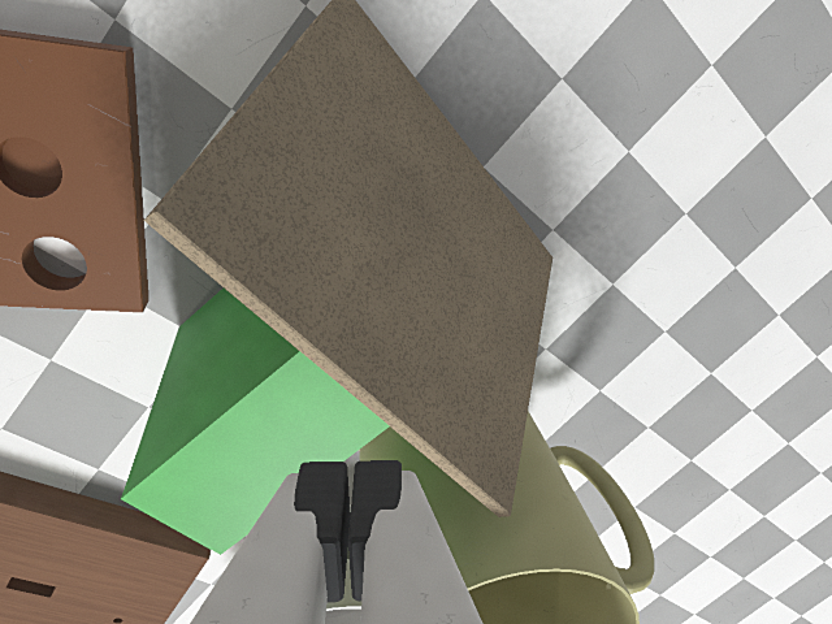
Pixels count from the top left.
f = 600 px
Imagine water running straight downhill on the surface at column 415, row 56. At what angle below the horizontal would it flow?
0°

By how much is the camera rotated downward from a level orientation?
59°

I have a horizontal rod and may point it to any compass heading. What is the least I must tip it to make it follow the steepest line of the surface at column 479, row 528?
90°

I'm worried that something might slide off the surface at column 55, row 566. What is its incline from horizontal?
0°

